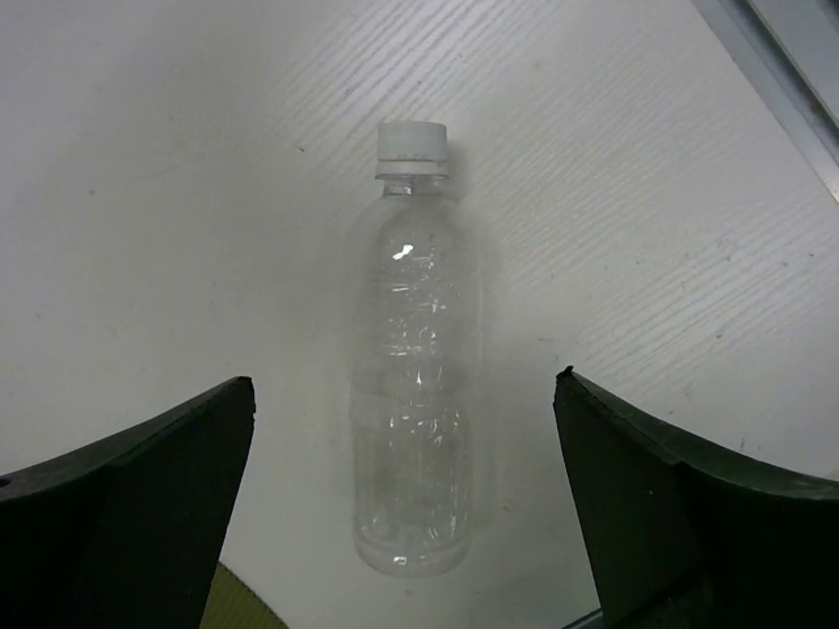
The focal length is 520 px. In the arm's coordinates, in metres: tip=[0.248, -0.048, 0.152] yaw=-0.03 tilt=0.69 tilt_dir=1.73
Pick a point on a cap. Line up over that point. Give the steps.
Cap: pixel (412, 147)
Where the gripper would land: (449, 308)
Error right in the image ≈ -0.010 m
Error up in the image ≈ 0.075 m
Image right, in the arm's axes = (cos(yaw), sin(yaw)) = (cos(-0.03), sin(-0.03)) = (1.000, -0.030)
Image up, in the arm's axes = (-sin(yaw), cos(yaw)) = (0.030, 1.000)
Move = error right · image right + error up · image up = -0.010 · (1.000, -0.030) + 0.075 · (0.030, 1.000) = (-0.008, 0.075) m
New position = tip + move = (0.248, -0.048) + (-0.008, 0.075) = (0.240, 0.027) m
Distance to move = √((-0.008)² + 0.075²) = 0.075 m
Lined up before the move (within 0.02 m)? 0.075 ≥ 0.02, so no
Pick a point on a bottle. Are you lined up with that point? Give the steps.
Bottle: pixel (414, 281)
Where the gripper would land: (449, 308)
Error right in the image ≈ -0.017 m
Error up in the image ≈ 0.014 m
Image right, in the arm's axes = (cos(yaw), sin(yaw)) = (cos(-0.03), sin(-0.03)) = (1.000, -0.030)
Image up, in the arm's axes = (-sin(yaw), cos(yaw)) = (0.030, 1.000)
Move = error right · image right + error up · image up = -0.017 · (1.000, -0.030) + 0.014 · (0.030, 1.000) = (-0.017, 0.015) m
New position = tip + move = (0.248, -0.048) + (-0.017, 0.015) = (0.231, -0.033) m
Distance to move = √((-0.017)² + 0.015²) = 0.023 m
Lined up (within 0.02 m)? 0.023 ≥ 0.02, so no
